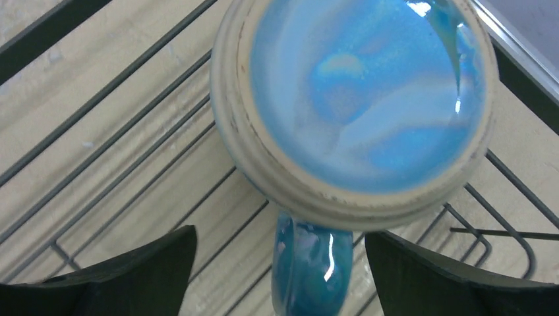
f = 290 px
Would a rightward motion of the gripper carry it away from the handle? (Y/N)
N
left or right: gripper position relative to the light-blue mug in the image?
left
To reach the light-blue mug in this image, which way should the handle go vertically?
up
